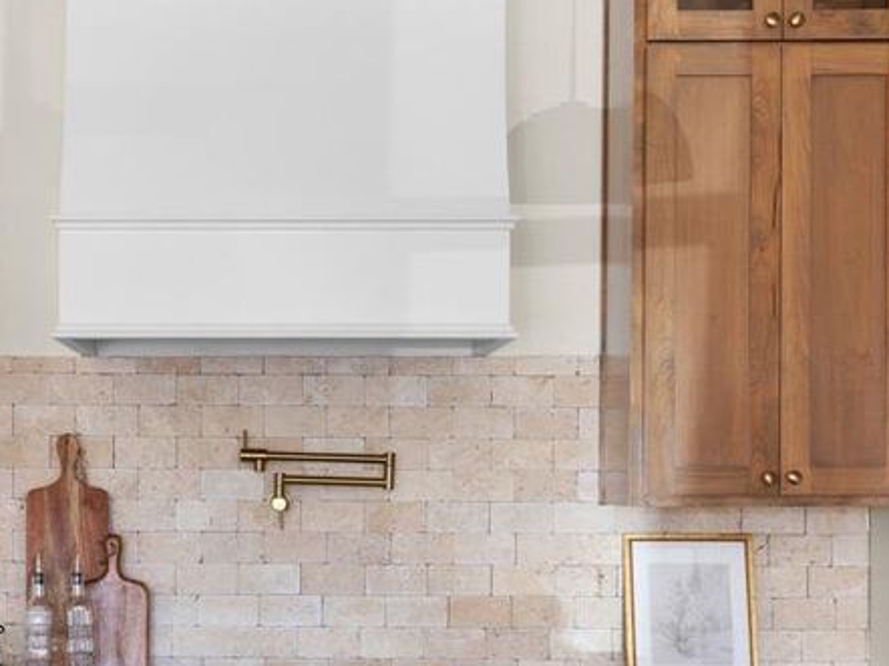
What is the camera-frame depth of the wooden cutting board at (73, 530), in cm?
268.4
